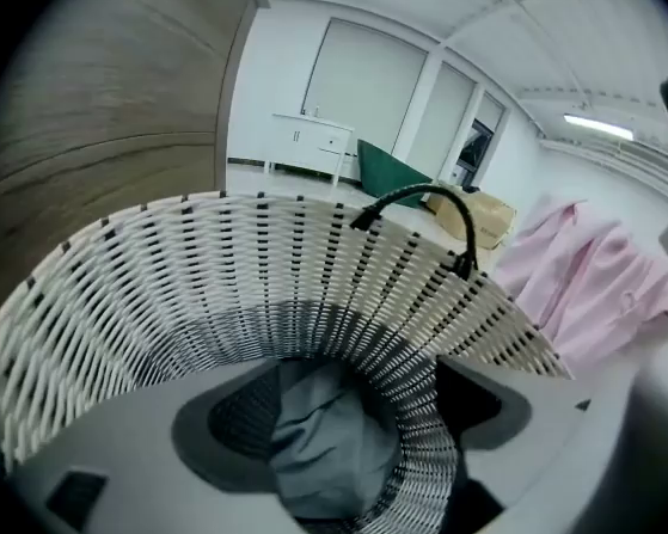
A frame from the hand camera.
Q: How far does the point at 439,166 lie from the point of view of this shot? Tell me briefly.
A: Approximately 2.68 meters.
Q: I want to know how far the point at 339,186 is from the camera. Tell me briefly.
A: It's 2.33 meters away.
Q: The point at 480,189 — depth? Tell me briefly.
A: The point at 480,189 sits about 2.73 meters away.
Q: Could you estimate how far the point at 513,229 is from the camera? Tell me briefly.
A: The depth is 2.52 meters.
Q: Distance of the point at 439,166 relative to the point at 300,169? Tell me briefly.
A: I get 2.39 meters.
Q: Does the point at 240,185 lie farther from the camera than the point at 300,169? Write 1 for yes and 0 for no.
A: 0
